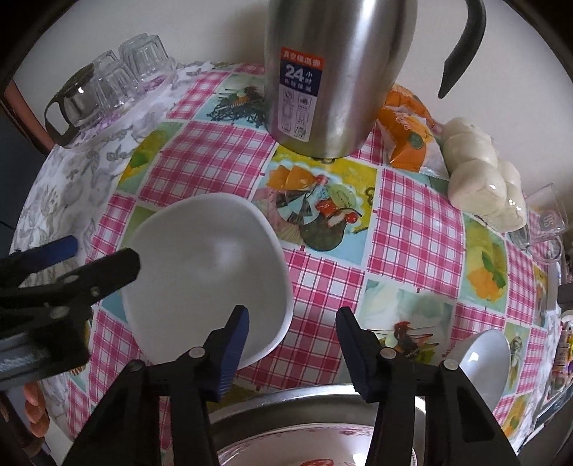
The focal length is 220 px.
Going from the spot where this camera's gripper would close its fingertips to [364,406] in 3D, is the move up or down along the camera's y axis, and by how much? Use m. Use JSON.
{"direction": "down", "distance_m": 0.060}

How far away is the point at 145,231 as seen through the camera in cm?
12.4

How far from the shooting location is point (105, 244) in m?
0.176

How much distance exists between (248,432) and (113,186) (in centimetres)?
28.2

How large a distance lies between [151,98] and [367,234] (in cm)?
37.1

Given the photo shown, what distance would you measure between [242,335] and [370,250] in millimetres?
141

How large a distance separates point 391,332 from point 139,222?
26.7 cm

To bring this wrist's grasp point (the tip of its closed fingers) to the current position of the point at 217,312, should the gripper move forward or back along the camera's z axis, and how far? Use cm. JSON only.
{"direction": "forward", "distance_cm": 4.0}

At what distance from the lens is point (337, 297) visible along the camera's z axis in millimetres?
182

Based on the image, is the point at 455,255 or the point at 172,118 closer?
the point at 455,255

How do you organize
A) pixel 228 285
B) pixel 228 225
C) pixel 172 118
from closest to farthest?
pixel 228 225
pixel 228 285
pixel 172 118

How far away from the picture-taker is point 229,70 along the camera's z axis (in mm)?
253

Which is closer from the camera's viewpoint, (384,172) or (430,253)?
(430,253)

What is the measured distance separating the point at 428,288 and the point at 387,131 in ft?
0.587

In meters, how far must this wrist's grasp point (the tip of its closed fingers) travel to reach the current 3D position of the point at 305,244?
0.077

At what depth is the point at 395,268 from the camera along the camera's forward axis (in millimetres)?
191

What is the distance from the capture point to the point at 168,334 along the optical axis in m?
0.126

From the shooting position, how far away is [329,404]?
0.107 meters

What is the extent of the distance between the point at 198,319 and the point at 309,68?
8.28 inches

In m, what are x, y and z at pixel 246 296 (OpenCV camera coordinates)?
(-0.036, 0.036, 0.176)

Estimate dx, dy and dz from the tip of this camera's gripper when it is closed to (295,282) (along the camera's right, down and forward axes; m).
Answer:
(0.003, -0.012, 0.054)

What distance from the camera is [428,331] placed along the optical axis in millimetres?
178

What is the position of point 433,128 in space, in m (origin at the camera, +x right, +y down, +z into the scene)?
(0.224, -0.193, 0.249)

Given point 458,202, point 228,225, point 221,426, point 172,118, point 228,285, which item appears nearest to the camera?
point 221,426

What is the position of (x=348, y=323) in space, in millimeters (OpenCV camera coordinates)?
(27, 33, 96)

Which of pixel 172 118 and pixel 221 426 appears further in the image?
pixel 172 118

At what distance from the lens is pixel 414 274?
0.625 feet
